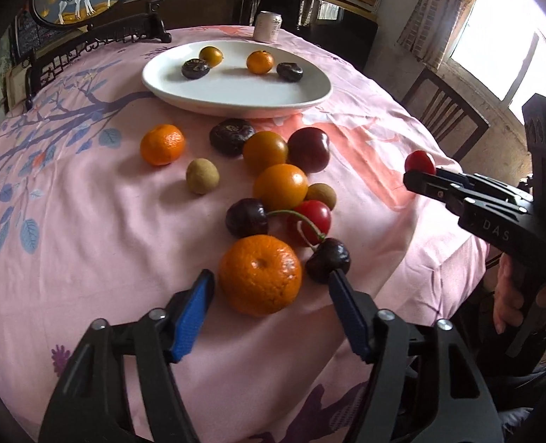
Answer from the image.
### Could you figure out which of the point at column 111, row 122 and the point at column 264, row 298 is farther away?
point at column 111, row 122

### Distance from camera: which is greater, the point at column 424, row 228 or the point at column 257, row 227?
point at column 424, row 228

### How far do you reckon the point at column 159, row 293 is from the point at column 106, row 291 in cm? Digits only.
3.9

### Going by depth from the camera, is the point at column 184, row 144 the nearer one relative to the point at column 106, row 291? Reply YES or NO.
NO

### How far is the point at column 159, row 293 from where the picture was taken in cm? Digits only.
11.3

### Report the point-to-point distance between the point at column 184, row 144 and the point at column 264, row 298. In cm, please. Digits only.
13.6

